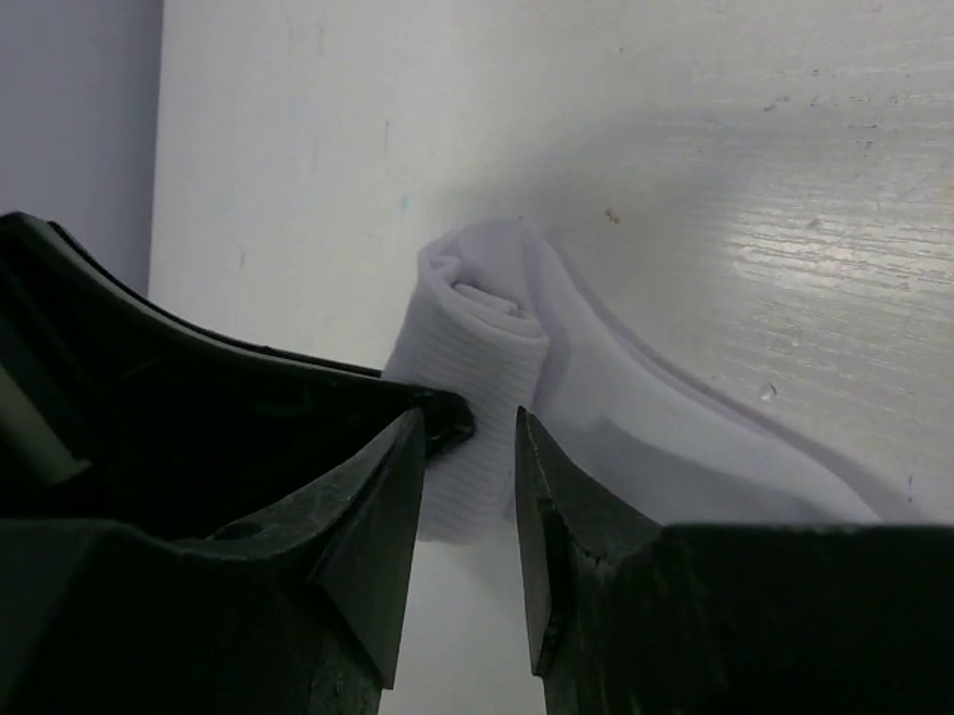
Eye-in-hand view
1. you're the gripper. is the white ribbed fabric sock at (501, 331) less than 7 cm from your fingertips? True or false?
true
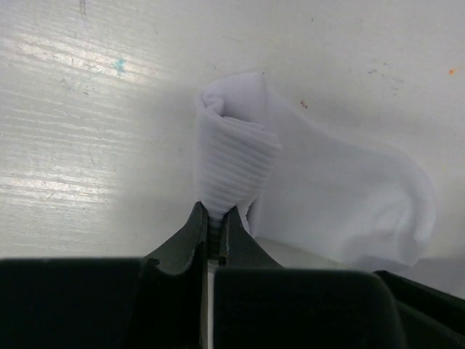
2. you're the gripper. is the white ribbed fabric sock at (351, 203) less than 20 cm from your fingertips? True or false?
true
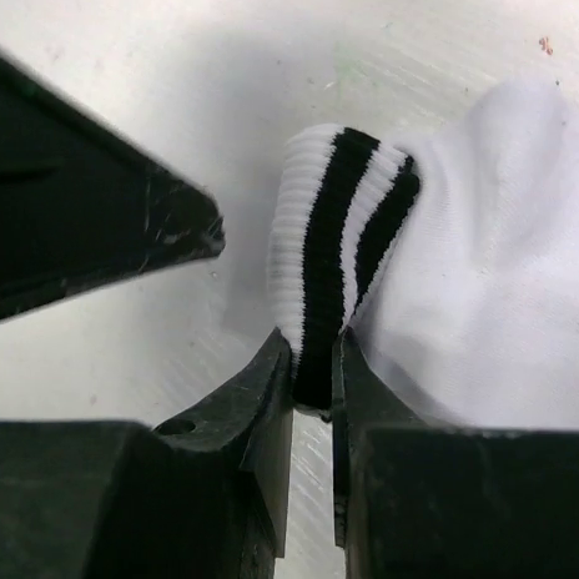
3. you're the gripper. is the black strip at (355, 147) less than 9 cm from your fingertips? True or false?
true
